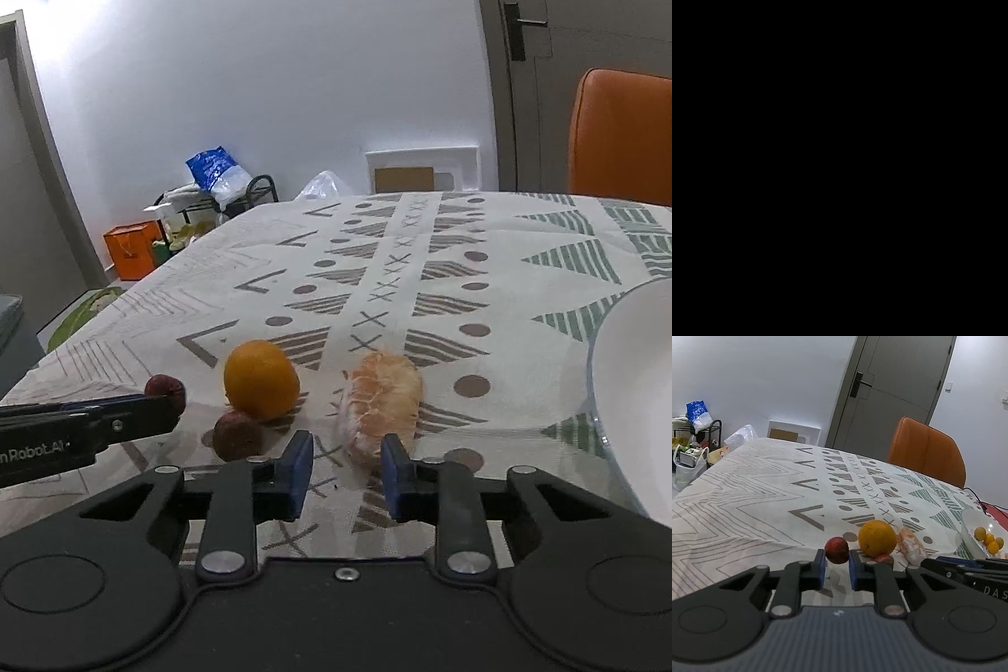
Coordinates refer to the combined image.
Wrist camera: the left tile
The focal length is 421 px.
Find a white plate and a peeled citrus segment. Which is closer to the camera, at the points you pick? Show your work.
White plate: pixel (638, 374), depth ≈ 16.2 cm
Peeled citrus segment: pixel (379, 409), depth ≈ 18.2 cm
Depths: 16.2 < 18.2
Answer: white plate
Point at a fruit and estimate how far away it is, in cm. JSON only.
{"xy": [165, 389], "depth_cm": 19.9}
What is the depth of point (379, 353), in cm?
21.3
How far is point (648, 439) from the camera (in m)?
0.144
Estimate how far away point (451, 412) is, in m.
0.196
